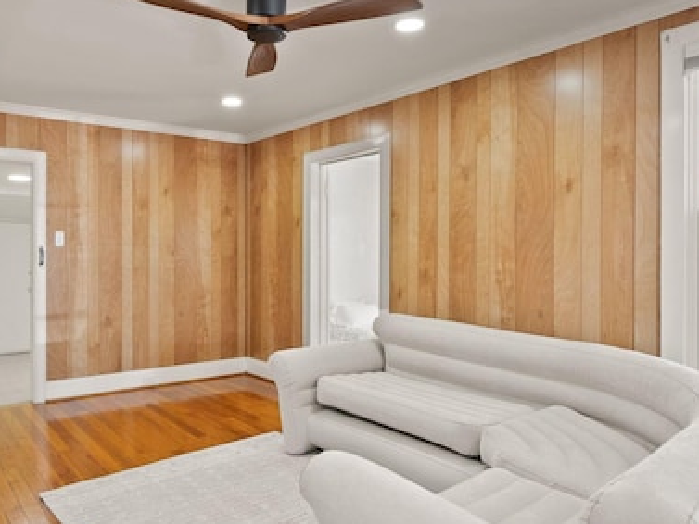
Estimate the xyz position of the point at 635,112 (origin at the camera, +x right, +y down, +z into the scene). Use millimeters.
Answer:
(1440, -773, 3050)

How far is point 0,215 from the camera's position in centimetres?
689

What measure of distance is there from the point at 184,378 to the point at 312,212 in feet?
6.84

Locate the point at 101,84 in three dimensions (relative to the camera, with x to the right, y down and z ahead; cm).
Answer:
(-182, -130, 382)

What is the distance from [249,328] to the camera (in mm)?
5750

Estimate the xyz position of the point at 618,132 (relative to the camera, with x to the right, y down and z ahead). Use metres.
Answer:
(1.39, -0.68, 3.11)

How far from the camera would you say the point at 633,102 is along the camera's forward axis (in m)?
3.05

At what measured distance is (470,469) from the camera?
8.34ft

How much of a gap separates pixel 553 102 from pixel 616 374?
5.28ft

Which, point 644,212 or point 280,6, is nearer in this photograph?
point 280,6

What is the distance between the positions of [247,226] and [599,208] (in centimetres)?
353

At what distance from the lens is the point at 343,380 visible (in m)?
3.31

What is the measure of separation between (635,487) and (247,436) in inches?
120

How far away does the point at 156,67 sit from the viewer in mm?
3528

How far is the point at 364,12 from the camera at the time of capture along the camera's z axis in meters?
2.30

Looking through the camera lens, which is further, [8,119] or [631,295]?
[8,119]

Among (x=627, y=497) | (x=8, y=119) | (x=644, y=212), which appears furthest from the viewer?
(x=8, y=119)

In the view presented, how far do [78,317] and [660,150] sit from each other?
4.40 meters

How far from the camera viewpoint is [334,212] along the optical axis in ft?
18.7

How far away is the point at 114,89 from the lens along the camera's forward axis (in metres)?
3.96

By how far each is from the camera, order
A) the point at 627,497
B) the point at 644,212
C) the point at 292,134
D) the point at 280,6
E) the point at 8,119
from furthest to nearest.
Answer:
the point at 292,134, the point at 8,119, the point at 644,212, the point at 280,6, the point at 627,497

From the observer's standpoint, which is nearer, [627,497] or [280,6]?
[627,497]

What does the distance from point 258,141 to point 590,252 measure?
349 centimetres
